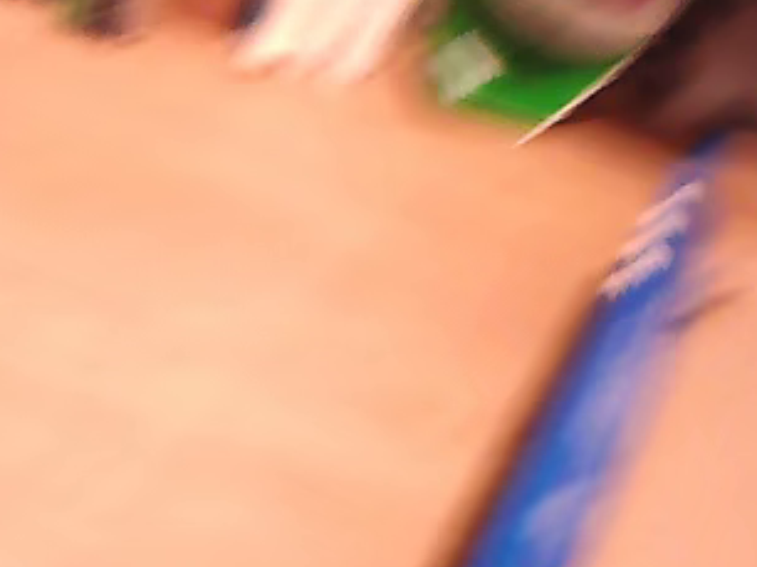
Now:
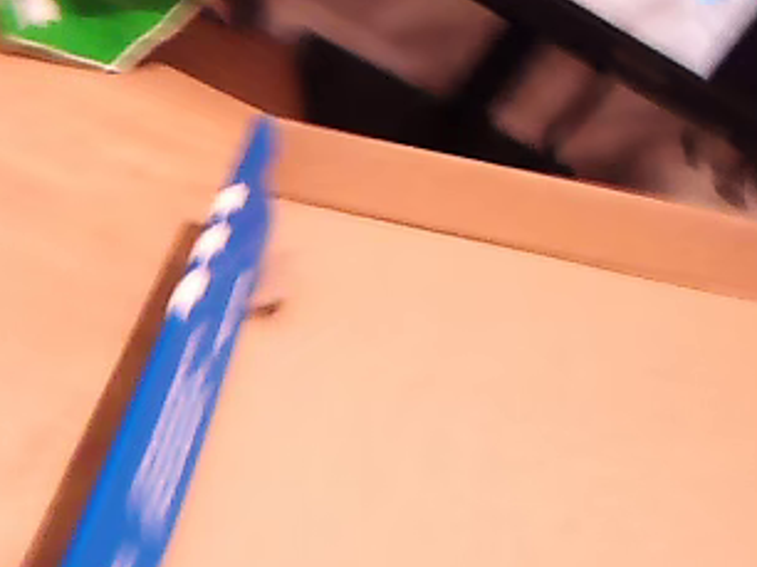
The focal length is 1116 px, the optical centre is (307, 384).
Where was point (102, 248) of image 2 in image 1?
[541, 270]
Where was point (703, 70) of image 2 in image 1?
out of view
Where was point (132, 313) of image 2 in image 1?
[571, 326]
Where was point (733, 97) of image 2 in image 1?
out of view
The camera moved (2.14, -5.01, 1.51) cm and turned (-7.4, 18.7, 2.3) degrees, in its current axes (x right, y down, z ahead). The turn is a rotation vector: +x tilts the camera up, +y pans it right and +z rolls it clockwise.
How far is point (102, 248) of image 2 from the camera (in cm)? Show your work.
Match in image 1: (541, 270)
Lens distortion: small
Without the rotation = (541, 270) rotated by (7.4, -18.7, -2.3) degrees = (166, 121)
Disparity in y = 121 - 248 = -127 px
Pixels from centre = 121 - 384 = -263 px
Depth = (focal length × move down - pixels from centre × move ahead) / disparity = (1116 × (-5.01) - (-263) × 1.51) / (-127) = (-5591.16 - (-397.13)) / (-127) = -5194.03 / (-127) = 40.9 cm
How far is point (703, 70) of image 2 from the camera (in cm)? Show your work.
Match in image 1: out of view, so can't triangulate
Estimated depth ≈ 48.2 cm
